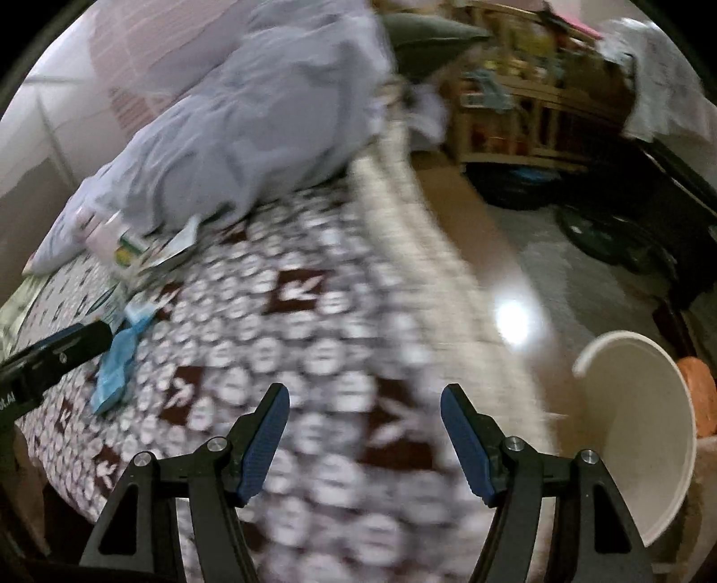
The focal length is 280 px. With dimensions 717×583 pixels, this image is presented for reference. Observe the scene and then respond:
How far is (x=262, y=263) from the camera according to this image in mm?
271

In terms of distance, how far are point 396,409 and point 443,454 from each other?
0.039 m

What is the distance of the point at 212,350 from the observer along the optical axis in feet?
0.700

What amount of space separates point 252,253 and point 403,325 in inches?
8.26

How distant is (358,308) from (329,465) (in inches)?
4.49

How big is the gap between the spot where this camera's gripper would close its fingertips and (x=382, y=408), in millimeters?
26

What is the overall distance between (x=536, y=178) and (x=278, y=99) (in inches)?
39.06

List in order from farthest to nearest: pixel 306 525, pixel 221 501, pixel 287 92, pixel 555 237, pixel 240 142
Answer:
pixel 555 237 > pixel 240 142 > pixel 287 92 > pixel 306 525 > pixel 221 501

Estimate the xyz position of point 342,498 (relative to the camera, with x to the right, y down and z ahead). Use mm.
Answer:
(-9, 89, 116)

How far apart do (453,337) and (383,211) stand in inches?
4.52

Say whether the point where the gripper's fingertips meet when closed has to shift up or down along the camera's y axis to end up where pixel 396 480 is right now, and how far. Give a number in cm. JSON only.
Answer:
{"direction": "down", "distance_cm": 4.3}

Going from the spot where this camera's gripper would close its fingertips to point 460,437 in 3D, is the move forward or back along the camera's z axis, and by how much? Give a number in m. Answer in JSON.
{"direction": "back", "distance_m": 0.040}

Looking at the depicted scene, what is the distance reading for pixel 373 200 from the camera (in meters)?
0.215

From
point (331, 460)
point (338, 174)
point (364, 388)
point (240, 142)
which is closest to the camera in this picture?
point (331, 460)

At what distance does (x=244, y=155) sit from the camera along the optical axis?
0.245 m

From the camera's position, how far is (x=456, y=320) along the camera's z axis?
0.494 feet

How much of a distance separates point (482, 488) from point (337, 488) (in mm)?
82

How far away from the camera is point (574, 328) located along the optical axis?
61.3 centimetres

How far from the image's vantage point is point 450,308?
15.6 cm

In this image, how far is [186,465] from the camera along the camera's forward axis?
2.54 inches

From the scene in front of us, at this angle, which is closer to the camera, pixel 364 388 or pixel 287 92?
pixel 364 388

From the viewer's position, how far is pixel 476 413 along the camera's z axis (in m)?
0.089

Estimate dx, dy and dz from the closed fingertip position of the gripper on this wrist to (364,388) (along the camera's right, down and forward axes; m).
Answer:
(0.001, 0.005, 0.030)

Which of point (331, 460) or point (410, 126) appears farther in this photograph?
point (410, 126)

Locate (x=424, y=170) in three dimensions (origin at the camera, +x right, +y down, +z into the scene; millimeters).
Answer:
(81, -188, 311)

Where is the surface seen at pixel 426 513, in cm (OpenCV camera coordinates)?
(3.0, 9.0, 10.2)
